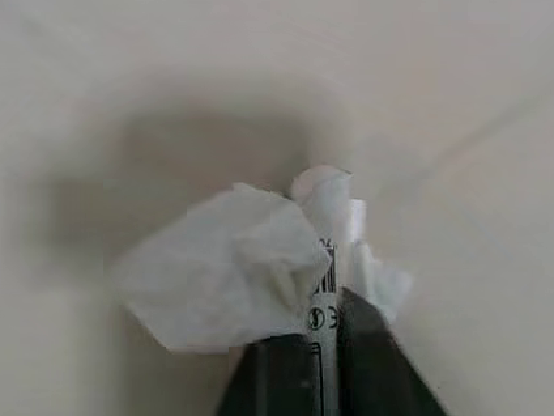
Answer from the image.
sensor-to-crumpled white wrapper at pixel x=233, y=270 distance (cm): 8.6
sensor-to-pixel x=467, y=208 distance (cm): 11.1
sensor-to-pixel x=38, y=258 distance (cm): 10.0
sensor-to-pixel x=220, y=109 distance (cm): 11.2
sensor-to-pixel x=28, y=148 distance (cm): 10.5
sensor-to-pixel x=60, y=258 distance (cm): 10.1
